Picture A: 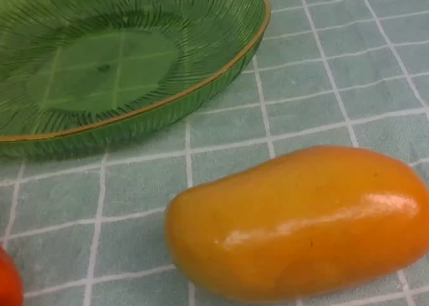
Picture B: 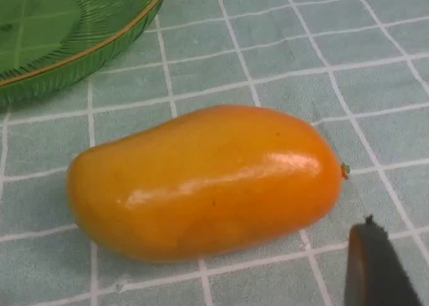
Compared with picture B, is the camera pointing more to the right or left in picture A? Left.
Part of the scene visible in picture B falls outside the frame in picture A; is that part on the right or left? Right.
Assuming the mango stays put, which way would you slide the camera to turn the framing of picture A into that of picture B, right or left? Right.
